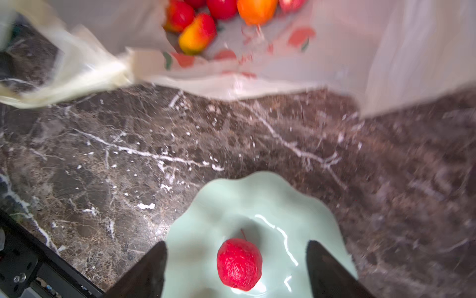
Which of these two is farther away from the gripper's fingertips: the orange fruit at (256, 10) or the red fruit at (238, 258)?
orange fruit
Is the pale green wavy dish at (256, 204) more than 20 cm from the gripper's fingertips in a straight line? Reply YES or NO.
NO
